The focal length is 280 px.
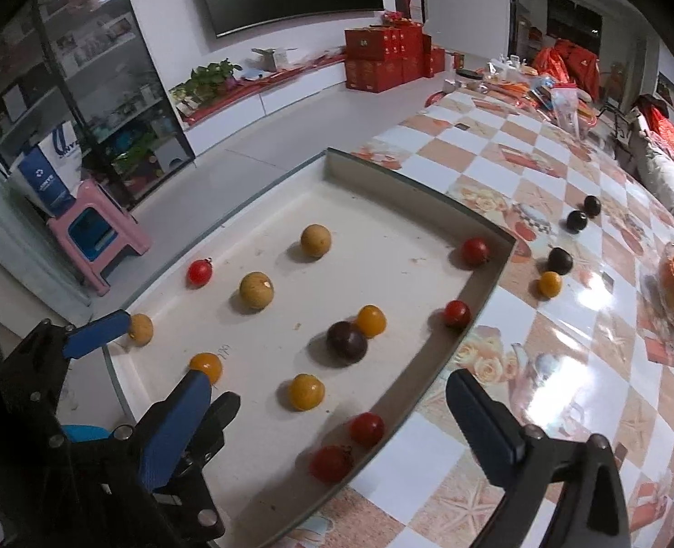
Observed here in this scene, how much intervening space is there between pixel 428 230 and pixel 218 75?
1821 millimetres

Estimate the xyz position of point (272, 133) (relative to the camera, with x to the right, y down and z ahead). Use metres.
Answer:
(-0.390, -0.883, 1.559)

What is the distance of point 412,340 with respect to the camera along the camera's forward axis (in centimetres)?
18.1

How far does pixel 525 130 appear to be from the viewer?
1.197ft

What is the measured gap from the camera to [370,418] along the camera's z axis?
0.14 m

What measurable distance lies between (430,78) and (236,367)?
2.96m

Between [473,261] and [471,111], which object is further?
[471,111]

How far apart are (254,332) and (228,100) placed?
171.7 centimetres

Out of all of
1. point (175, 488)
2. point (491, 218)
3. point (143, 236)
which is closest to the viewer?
point (175, 488)

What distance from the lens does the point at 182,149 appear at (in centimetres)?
134.3

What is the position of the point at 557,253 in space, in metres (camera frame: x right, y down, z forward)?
(0.198, -0.023, 0.195)

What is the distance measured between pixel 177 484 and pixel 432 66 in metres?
3.10

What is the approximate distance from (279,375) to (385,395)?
0.231ft

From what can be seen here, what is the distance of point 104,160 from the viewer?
1001 mm

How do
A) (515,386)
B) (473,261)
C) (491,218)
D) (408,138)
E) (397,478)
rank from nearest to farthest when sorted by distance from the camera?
(397,478), (515,386), (473,261), (491,218), (408,138)

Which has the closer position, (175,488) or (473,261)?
(175,488)

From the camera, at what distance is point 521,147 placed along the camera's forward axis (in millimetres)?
330

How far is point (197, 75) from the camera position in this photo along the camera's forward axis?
1.25 m

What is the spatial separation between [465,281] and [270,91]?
1879mm

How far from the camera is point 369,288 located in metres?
0.21

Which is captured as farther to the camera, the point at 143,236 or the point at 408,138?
the point at 143,236

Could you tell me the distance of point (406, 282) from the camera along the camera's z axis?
20.9cm

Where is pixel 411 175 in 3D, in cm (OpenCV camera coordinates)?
(8.4, -11.1, 29.3)
